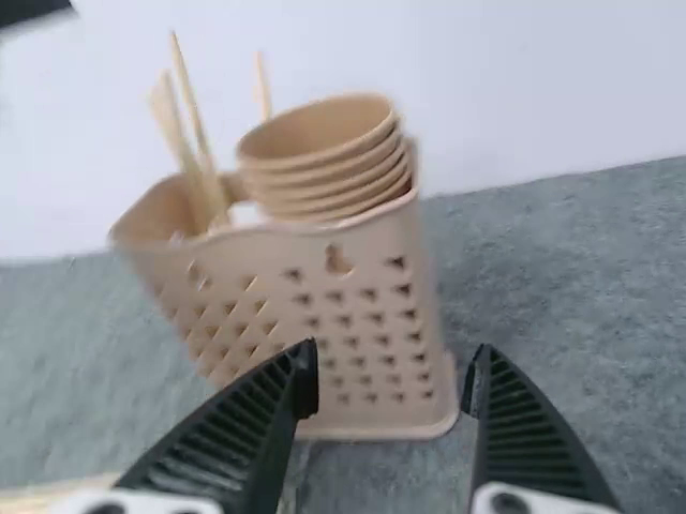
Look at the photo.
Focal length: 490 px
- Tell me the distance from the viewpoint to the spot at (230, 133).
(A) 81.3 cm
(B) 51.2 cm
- (B)
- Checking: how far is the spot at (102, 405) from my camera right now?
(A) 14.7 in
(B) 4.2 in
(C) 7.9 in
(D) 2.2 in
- (A)
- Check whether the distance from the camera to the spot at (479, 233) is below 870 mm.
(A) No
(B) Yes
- (B)
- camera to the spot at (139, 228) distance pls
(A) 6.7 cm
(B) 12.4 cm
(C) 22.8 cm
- (C)
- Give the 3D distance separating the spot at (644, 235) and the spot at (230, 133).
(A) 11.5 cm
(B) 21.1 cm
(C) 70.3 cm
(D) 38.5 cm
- (D)
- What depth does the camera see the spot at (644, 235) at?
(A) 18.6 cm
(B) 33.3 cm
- (B)
